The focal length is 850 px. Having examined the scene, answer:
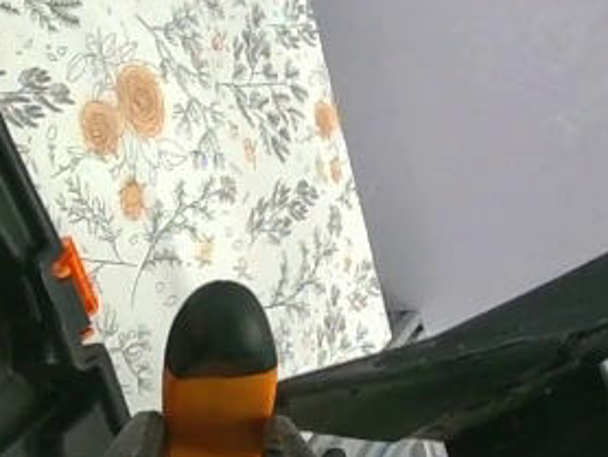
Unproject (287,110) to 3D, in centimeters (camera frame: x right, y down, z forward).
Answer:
(-1.3, -8.0, 60.4)

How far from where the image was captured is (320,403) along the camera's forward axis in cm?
18.9

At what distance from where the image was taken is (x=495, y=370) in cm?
19.6

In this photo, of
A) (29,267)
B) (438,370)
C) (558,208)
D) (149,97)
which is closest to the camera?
(438,370)

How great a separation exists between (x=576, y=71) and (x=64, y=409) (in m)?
0.477

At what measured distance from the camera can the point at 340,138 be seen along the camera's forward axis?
67.5 centimetres

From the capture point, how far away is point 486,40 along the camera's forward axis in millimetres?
674

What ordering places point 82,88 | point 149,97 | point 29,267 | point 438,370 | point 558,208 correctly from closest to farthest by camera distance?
point 438,370
point 29,267
point 82,88
point 149,97
point 558,208

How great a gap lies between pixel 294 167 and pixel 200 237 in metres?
0.134

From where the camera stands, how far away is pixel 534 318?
0.653 feet

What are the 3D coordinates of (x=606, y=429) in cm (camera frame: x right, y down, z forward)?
(7.4, 5.0, 21.2)

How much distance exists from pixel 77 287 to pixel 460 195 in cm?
42.9

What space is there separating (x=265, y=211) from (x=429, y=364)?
0.370 metres

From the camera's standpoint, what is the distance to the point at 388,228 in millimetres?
753

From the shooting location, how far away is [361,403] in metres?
0.194

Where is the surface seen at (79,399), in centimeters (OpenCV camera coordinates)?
(-9.4, 7.1, 34.4)

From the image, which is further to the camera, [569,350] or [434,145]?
[434,145]

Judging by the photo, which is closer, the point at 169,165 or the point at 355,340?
the point at 169,165

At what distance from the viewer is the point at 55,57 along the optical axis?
1.308ft

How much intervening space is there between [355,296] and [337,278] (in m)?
0.033

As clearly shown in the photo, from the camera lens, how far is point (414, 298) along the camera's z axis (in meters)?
0.769

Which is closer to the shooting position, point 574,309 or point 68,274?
point 574,309
